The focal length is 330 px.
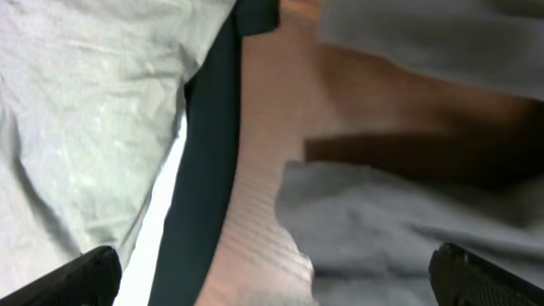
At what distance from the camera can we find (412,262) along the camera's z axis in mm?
202

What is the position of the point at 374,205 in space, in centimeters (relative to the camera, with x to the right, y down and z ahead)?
(6.1, 3.1, 19.5)

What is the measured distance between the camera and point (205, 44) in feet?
0.751

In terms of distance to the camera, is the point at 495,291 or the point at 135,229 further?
the point at 135,229

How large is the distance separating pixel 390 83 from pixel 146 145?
17.8 centimetres

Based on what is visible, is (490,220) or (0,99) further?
(0,99)

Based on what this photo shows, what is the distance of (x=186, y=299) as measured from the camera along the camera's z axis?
0.910 ft

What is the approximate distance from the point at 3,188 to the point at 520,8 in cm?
40.0

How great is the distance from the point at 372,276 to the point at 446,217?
64mm

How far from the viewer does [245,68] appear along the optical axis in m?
0.244

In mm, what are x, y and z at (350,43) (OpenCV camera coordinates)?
(53, -74, 219)

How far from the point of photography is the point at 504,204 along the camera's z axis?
0.592 feet

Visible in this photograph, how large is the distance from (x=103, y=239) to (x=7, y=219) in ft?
0.301

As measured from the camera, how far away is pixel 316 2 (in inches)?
8.80

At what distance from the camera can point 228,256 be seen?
26.4cm

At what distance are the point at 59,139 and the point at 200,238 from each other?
0.132m

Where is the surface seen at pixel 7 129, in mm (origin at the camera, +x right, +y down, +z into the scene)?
(-218, -20, 272)

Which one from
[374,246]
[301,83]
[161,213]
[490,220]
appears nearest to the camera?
[490,220]

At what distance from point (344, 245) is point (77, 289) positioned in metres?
0.165

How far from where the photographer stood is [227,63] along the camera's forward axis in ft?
0.792

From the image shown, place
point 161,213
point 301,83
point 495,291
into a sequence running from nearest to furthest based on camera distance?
point 495,291 < point 301,83 < point 161,213

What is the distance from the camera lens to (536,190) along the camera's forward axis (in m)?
0.176
